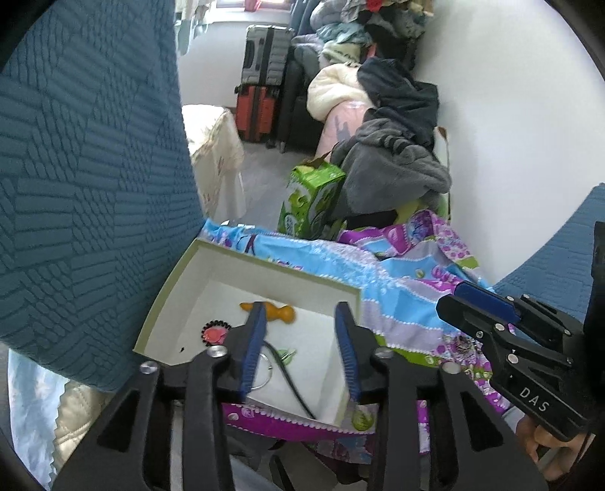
How far apart are the spot at (x=343, y=221) and the spot at (x=175, y=70) in real space, point to point in inches?

27.8 in.

Along the camera's viewing axis, how much farther is the spot at (x=249, y=407) than the spot at (x=175, y=70) in inches?

2.4 in.

From the camera, how far is the spot at (x=343, y=221) in inches?

32.1 in.

How far into the scene is the spot at (x=422, y=265), counting from the camera in inches?

23.5 in.

Tell me if the spot at (x=303, y=119) is nearer to the camera than 20 in.

No.

